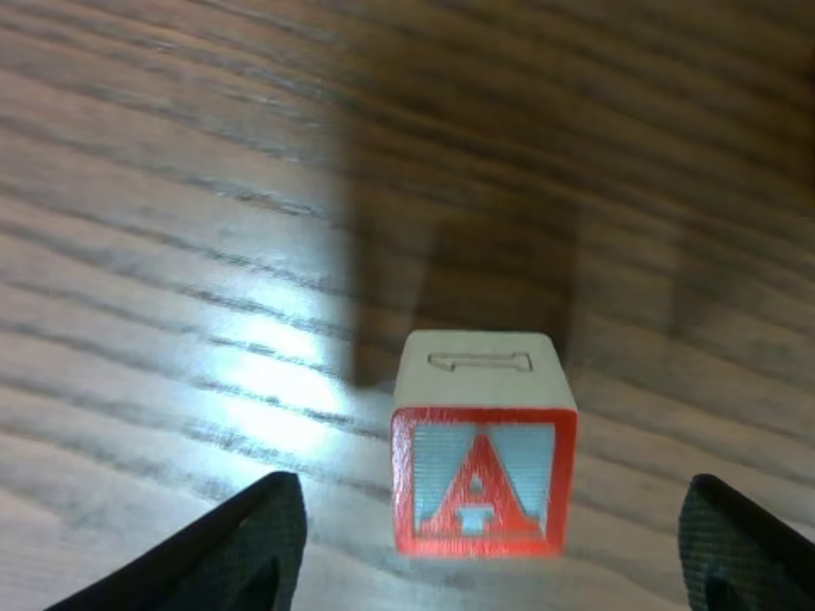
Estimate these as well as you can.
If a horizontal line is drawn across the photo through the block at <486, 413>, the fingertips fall below it.
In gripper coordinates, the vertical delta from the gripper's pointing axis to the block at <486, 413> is 0.8 inches up.
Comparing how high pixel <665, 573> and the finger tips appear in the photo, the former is lower.
